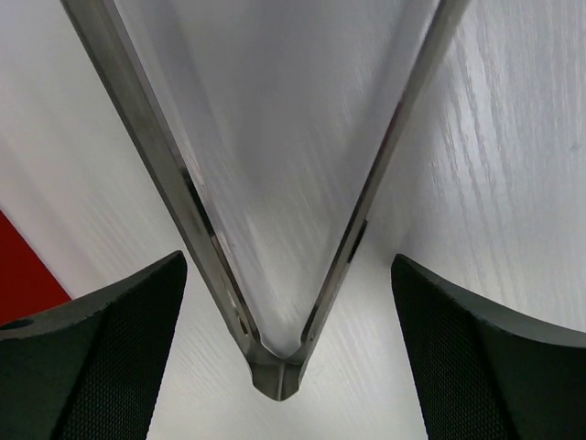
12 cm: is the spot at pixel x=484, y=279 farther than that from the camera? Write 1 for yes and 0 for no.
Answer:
1
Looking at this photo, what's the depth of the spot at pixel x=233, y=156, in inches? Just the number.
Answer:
5.3
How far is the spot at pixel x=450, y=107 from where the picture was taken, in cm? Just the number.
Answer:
11.5
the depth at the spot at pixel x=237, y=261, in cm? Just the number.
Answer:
16.1
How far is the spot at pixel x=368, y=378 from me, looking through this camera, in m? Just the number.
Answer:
0.192
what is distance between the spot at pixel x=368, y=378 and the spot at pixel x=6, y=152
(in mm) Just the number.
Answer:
201
